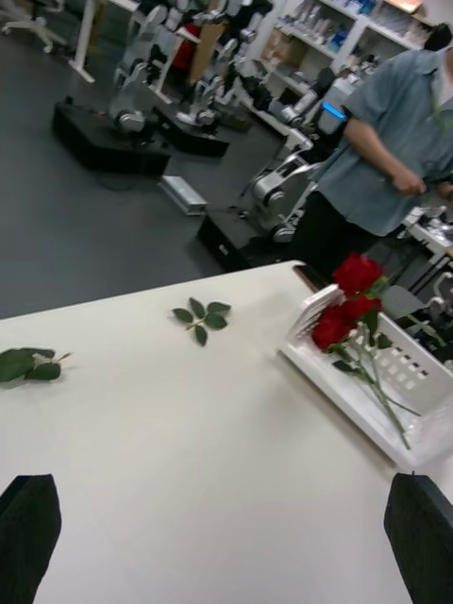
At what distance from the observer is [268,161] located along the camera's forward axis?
4.889 metres

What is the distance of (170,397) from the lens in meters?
0.566

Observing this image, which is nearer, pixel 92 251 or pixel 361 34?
pixel 92 251

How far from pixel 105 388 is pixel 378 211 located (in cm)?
124.9

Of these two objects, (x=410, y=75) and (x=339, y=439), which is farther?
(x=410, y=75)

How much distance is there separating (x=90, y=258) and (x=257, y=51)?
4.810 meters

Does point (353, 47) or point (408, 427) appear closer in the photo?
point (408, 427)

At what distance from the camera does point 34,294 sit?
5.171 ft

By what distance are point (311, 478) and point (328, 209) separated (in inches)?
45.12

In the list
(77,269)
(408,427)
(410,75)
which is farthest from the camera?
(77,269)

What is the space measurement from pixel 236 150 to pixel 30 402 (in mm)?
4569

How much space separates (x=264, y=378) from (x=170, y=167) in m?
2.897

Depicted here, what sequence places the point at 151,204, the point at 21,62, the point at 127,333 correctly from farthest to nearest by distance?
1. the point at 21,62
2. the point at 151,204
3. the point at 127,333

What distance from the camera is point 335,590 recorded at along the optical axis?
0.467m

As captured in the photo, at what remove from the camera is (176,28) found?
2267 mm

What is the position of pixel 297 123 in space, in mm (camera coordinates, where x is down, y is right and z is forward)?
(-1110, 453, 2278)

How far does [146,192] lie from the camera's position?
2691 mm

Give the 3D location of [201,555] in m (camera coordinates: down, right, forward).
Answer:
(0.294, -0.027, 0.425)

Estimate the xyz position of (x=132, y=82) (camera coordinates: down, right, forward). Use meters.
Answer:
(-1.508, -0.629, 2.514)

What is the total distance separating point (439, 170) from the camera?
52.43 inches

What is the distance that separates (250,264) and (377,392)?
4.961 ft

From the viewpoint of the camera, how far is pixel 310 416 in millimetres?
680

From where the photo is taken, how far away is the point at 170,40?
2.308 meters
